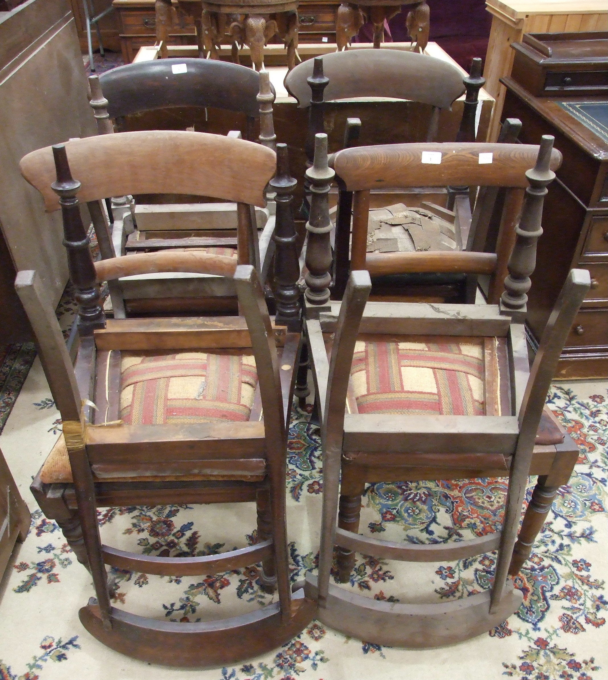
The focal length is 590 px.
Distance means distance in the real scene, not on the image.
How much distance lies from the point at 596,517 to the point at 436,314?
2.89ft

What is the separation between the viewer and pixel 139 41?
4434mm

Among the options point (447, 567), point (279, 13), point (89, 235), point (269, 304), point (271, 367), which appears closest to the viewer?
point (271, 367)

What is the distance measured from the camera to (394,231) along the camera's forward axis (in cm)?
195

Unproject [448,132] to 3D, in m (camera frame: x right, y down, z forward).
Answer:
(0.62, -0.89, 2.56)

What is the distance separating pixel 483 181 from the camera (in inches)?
53.3

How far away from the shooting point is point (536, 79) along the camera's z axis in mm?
2223

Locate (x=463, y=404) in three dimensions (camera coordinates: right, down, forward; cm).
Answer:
(35, 14, 130)

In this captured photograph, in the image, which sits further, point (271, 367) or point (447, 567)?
point (447, 567)

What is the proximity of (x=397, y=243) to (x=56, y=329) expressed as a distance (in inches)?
47.2

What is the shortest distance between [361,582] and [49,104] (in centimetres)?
216

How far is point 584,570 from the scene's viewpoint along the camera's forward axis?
162cm

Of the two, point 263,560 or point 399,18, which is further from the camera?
point 399,18

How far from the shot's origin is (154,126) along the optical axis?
254cm

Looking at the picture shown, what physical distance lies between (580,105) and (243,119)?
4.35 feet

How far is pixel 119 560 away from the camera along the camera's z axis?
1.27m

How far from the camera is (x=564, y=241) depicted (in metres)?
2.04

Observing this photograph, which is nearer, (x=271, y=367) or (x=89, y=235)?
(x=271, y=367)

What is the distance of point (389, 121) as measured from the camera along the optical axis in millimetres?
2498

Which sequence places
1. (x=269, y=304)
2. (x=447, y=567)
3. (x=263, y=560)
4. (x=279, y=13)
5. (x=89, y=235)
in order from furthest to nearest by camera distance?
(x=89, y=235) > (x=279, y=13) > (x=269, y=304) > (x=447, y=567) > (x=263, y=560)

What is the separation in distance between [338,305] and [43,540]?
3.55ft

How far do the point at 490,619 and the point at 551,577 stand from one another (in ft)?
0.91

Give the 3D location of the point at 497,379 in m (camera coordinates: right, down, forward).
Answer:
(0.43, 0.09, 1.33)
